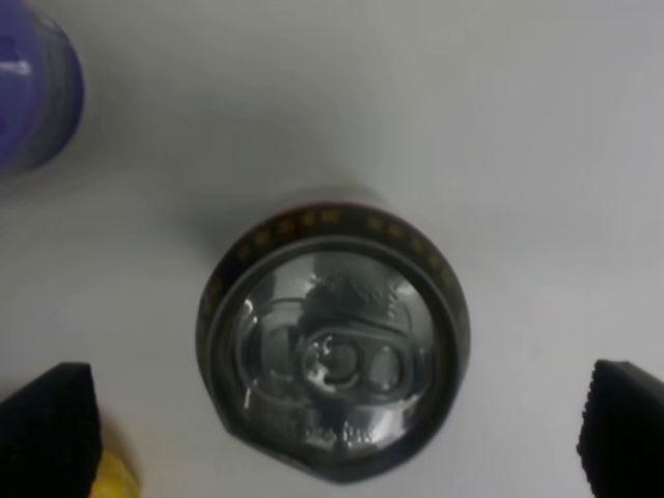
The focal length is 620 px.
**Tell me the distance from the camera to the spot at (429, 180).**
~24.2 centimeters.

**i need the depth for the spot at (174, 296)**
~24.7 centimeters.

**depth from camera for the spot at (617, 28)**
~23.5 centimeters.

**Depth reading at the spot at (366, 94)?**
~23.8 centimeters.

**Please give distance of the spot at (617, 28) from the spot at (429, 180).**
~8.9 centimeters.

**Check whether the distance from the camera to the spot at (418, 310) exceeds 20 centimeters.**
No.

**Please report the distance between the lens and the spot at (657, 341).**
~24.9 centimeters.

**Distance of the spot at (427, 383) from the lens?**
~13.4 centimeters.

